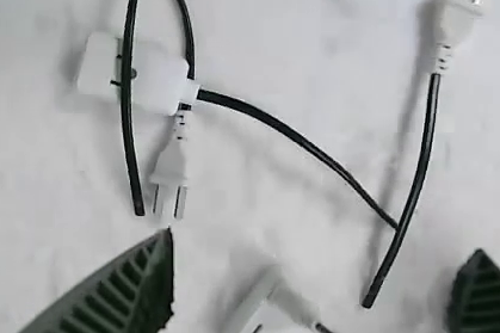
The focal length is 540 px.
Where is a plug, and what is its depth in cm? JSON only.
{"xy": [460, 11], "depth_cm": 25.5}
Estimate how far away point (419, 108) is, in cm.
26.6
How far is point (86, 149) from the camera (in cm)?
26.4
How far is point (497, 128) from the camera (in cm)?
26.7
